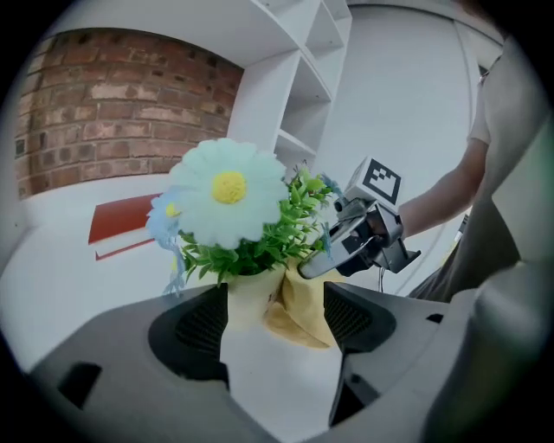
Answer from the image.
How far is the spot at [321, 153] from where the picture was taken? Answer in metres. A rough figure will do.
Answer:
Approx. 0.49 m.
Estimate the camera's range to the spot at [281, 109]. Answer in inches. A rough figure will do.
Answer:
Approx. 11 in.
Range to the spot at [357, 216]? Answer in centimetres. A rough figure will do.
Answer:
Approx. 15 cm.
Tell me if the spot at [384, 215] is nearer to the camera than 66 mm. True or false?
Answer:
False.
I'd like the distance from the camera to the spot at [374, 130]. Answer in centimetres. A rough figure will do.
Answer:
Approx. 38 cm.
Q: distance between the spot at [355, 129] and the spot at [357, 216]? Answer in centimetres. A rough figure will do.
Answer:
Approx. 48 cm.
